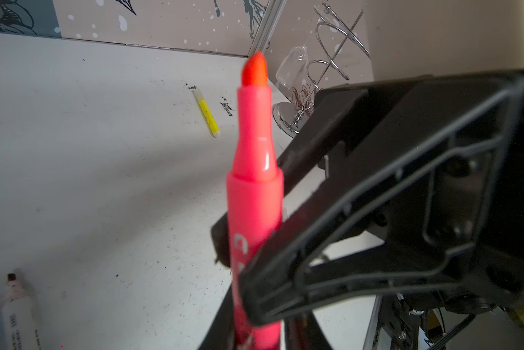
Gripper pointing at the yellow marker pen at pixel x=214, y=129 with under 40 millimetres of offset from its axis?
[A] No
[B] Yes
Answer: [A]
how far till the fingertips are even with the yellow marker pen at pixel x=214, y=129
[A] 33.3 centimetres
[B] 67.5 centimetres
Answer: [A]
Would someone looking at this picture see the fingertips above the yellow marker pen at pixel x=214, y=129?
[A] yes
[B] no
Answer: [B]
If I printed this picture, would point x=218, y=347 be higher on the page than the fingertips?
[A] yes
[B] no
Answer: [B]
